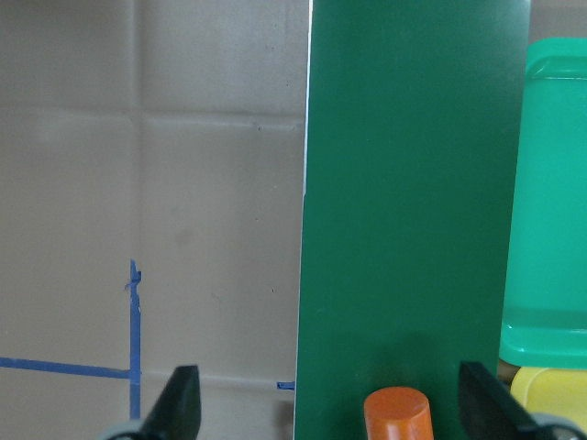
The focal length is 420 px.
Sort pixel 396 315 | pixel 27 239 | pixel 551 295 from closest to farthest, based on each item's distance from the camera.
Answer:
pixel 396 315, pixel 551 295, pixel 27 239

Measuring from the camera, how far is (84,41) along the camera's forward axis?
1.236 feet

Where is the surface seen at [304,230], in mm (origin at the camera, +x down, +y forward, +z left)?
(10, 307, -4)

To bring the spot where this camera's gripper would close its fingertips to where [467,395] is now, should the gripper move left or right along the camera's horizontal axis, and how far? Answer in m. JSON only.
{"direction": "right", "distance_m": 0.044}

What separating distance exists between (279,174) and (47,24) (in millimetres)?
248

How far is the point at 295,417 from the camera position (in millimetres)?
323

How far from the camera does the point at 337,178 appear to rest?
30.2 cm

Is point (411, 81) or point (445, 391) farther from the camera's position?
point (445, 391)

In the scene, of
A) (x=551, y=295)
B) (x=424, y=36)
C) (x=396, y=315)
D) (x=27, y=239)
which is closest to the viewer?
(x=424, y=36)

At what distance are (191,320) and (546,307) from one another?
1.051 feet

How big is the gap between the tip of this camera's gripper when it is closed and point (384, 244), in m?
0.16

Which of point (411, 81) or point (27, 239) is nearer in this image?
point (411, 81)

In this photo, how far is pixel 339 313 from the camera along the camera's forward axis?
1.026 ft

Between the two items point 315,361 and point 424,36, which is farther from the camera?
point 315,361

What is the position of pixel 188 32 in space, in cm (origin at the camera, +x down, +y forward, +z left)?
(-16.1, 36.9, 9.6)

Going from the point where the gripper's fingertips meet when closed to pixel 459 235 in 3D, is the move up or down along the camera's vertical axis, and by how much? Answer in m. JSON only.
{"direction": "up", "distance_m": 0.047}

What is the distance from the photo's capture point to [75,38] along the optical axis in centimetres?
37.7

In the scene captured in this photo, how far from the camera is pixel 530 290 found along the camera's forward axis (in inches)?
14.62

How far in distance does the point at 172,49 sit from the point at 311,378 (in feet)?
0.98

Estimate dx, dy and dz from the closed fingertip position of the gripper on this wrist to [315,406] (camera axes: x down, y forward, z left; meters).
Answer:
(0.084, 0.162, -0.001)

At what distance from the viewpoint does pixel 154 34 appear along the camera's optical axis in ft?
1.22

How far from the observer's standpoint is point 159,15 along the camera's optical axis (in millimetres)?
370

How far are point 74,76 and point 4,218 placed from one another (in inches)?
5.95

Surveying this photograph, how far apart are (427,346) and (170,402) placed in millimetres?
237

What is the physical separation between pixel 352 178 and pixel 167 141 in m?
0.18

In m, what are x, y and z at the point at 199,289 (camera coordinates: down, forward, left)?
(0.067, 0.394, 0.093)

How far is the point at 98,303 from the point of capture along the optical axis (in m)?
0.40
